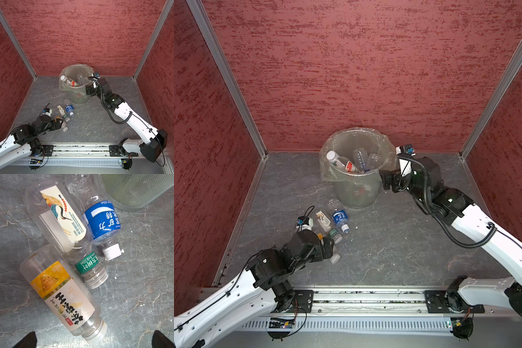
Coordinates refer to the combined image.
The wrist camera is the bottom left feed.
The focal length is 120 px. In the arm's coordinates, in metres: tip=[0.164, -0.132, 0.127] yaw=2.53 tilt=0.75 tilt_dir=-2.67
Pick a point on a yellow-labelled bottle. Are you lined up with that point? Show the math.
Yellow-labelled bottle: at (61, 296)
Where the gripper would land if lowered straight down: (71, 320)
Gap right in the image ≈ -0.015 m
Gap up in the image ≈ 0.028 m
Image right, in the arm's axes = (cos(yaw), sin(yaw)) = (cos(2.53), sin(2.53)) = (-0.819, 0.574)
Image up, in the arm's axes = (-sin(yaw), cos(yaw)) = (-0.574, -0.819)
Move = gap right · image right + gap up · image up = -0.015 · (-0.819, 0.574) + 0.028 · (-0.574, -0.819) = (-0.004, -0.032) m
New position = tip + move = (0.164, -0.132) + (-0.004, -0.032) = (0.160, -0.164) m
Length of the move = √((-0.004)² + (-0.032)²) = 0.032 m
Lined up (within 0.02 m)? 0.032 ≥ 0.02, so no
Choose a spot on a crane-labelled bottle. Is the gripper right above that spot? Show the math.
Crane-labelled bottle: at (61, 219)
Where the gripper would land if lowered straight down: (71, 320)
Gap right in the image ≈ -0.020 m
Gap up in the image ≈ 0.126 m
Image right, in the arm's axes = (cos(yaw), sin(yaw)) = (cos(2.53), sin(2.53)) = (-0.819, 0.574)
Image up, in the arm's axes = (-sin(yaw), cos(yaw)) = (-0.574, -0.819)
Move = gap right · image right + gap up · image up = -0.020 · (-0.819, 0.574) + 0.126 · (-0.574, -0.819) = (-0.056, -0.115) m
New position = tip + move = (0.164, -0.132) + (-0.056, -0.115) = (0.108, -0.247) m
Length of the move = √((-0.056)² + (-0.115)²) = 0.128 m
Lined up (within 0.02 m)? 0.128 ≥ 0.02, so no
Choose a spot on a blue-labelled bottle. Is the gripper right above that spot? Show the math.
Blue-labelled bottle: at (100, 219)
Where the gripper would land if lowered straight down: (71, 320)
Gap right in the image ≈ 0.041 m
Gap up in the image ≈ 0.142 m
Image right, in the arm's axes = (cos(yaw), sin(yaw)) = (cos(2.53), sin(2.53)) = (-0.819, 0.574)
Image up, in the arm's axes = (-sin(yaw), cos(yaw)) = (-0.574, -0.819)
Move = gap right · image right + gap up · image up = 0.041 · (-0.819, 0.574) + 0.142 · (-0.574, -0.819) = (-0.115, -0.093) m
New position = tip + move = (0.164, -0.132) + (-0.115, -0.093) = (0.049, -0.225) m
Length of the move = √((-0.115)² + (-0.093)²) = 0.148 m
Lined up (within 0.02 m)? 0.148 ≥ 0.02, so no
